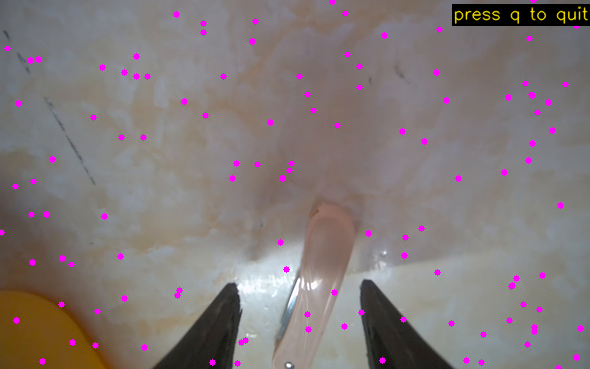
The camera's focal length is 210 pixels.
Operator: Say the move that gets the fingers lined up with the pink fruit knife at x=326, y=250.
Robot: 0.015 m right; 0.015 m up
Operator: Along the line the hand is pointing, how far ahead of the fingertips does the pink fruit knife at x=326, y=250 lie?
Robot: 0.015 m
